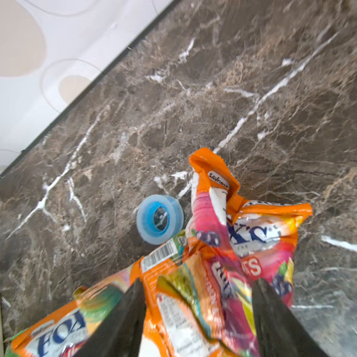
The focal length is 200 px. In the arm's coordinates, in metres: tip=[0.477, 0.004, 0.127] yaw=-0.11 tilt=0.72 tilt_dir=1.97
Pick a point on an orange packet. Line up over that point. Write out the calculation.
Orange packet: at (227, 256)
Where the gripper would land: (222, 266)
Gap right in the picture: about 0.003 m
Gap up in the picture: about 0.006 m
Picture right, in the arm's axes = (cos(yaw), sin(yaw)) = (cos(-0.11), sin(-0.11)) = (0.994, -0.110)
Picture up, in the arm's axes = (-sin(yaw), cos(yaw)) = (0.110, 0.994)
Move = gap right * picture right + gap up * picture up = 0.003 * (0.994, -0.110) + 0.006 * (0.110, 0.994) = (0.004, 0.006) m
Target = tip + move = (0.477, 0.004) + (0.004, 0.006) = (0.481, 0.010) m
Length of the move = sqrt(0.004^2 + 0.006^2) = 0.007 m
Lined up before moving (within 0.02 m)? 0.007 < 0.02, so yes
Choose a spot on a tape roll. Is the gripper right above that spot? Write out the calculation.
Tape roll: at (160, 219)
Where the gripper would land: (222, 266)
Gap right in the picture: about -0.087 m
Gap up in the picture: about 0.025 m
Picture right, in the arm's axes = (cos(yaw), sin(yaw)) = (cos(-0.11), sin(-0.11)) = (0.994, -0.110)
Picture up, in the arm's axes = (-sin(yaw), cos(yaw)) = (0.110, 0.994)
Move = gap right * picture right + gap up * picture up = -0.087 * (0.994, -0.110) + 0.025 * (0.110, 0.994) = (-0.084, 0.034) m
Target = tip + move = (0.477, 0.004) + (-0.084, 0.034) = (0.393, 0.038) m
Length of the move = sqrt((-0.084)^2 + 0.034^2) = 0.091 m
Lined up (within 0.02 m)? 0.091 >= 0.02, so no
